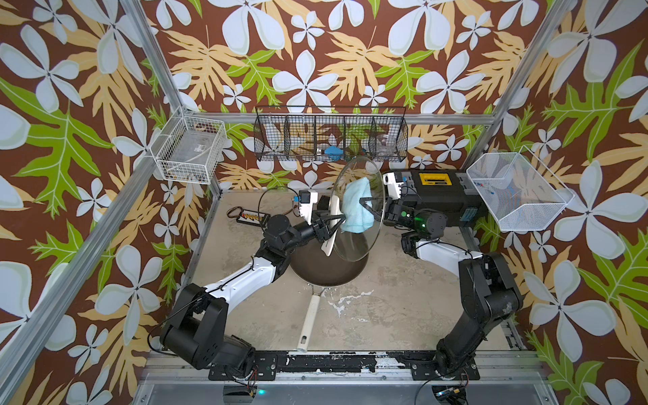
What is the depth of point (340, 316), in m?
0.86
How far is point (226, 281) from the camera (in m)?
0.51
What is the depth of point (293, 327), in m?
0.83
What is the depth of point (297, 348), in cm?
68.0
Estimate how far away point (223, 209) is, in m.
1.17
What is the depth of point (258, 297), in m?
0.90
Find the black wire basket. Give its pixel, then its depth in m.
(316, 133), 0.986 m
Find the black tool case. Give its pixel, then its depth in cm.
(454, 192), 99.9 cm
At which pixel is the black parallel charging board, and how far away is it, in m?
(247, 217), 1.108 m
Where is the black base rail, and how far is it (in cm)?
(261, 366), 75.3 cm
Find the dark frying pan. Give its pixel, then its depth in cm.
(321, 270), 90.7 cm
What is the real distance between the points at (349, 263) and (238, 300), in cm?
47.6
